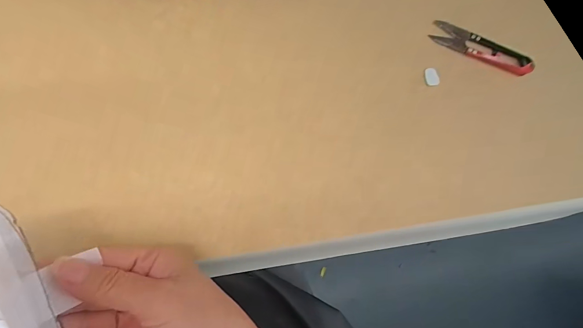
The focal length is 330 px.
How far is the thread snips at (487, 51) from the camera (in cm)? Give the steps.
Opposite edges: (433, 23), (534, 64)
Physical size ≈ 10.5 cm
Apparent size = √((534 − 433)² + (64 − 23)²) = 109 px
Distance from the camera = focal length × physical size ÷ apparent size = 330 × 10.5 ÷ 109 = 31.8 cm
